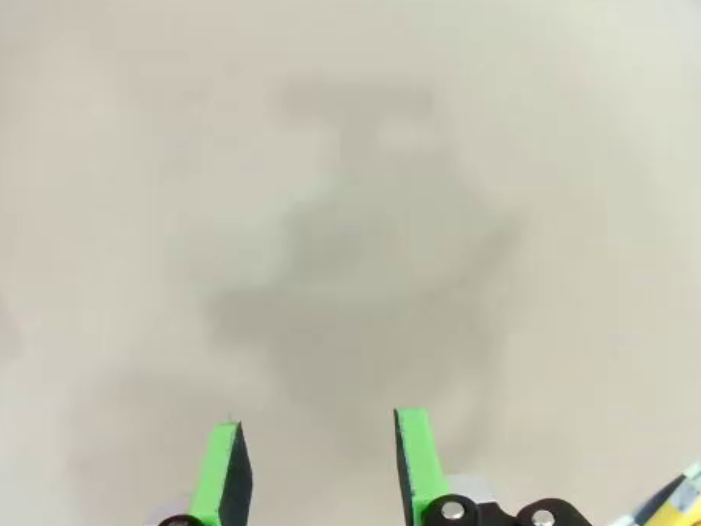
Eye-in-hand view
1. How far back from the lens is the spot at pixel 177,183?
Options: 14.4cm | 28.9cm
28.9cm
2. What's the range from the camera to the spot at pixel 209,33?
Options: 28.0cm | 48.6cm
28.0cm
3. The spot at pixel 575,457 is how far from the camera?
Options: 18.3cm | 32.9cm
32.9cm
